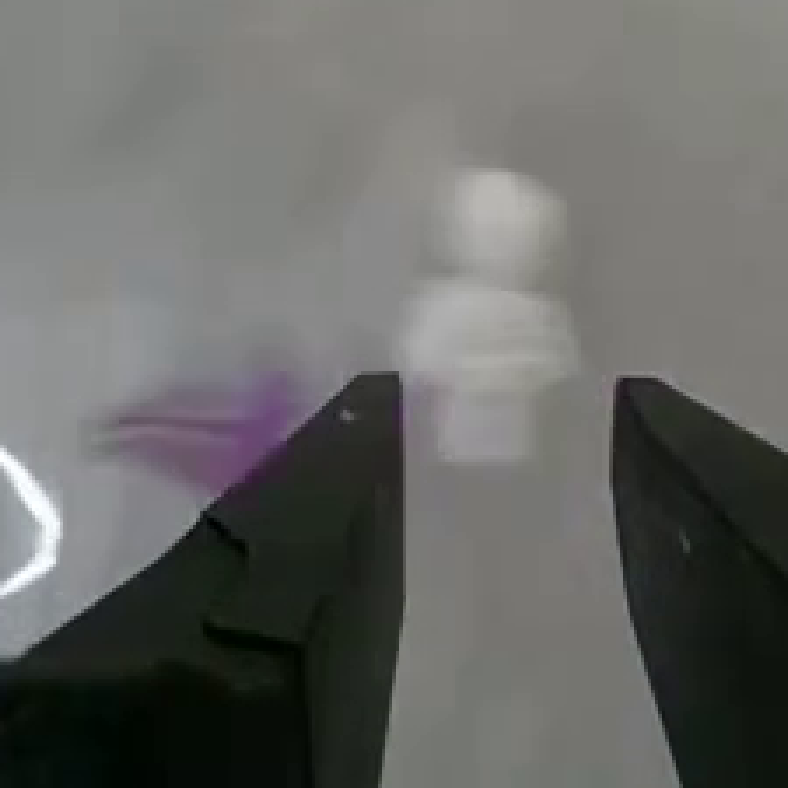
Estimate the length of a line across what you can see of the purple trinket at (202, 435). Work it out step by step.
Real size ~ 2.2 cm
Endpoints: (132, 465), (300, 395)
Size in pixels = sqrt((300 - 132)**2 + (465 - 395)**2) = 182 px
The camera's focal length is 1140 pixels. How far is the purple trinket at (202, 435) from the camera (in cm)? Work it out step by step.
Depth = focal length * real size / size in pixels = 1140 * 2.2 / 182 = 13.8 cm
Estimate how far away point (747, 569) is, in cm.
7.3
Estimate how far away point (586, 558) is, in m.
0.165
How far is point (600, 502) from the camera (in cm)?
16.2
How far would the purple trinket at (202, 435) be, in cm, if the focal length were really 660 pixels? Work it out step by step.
Depth = focal length * real size / size in pixels = 660 * 2.2 / 182 = 8.0 cm
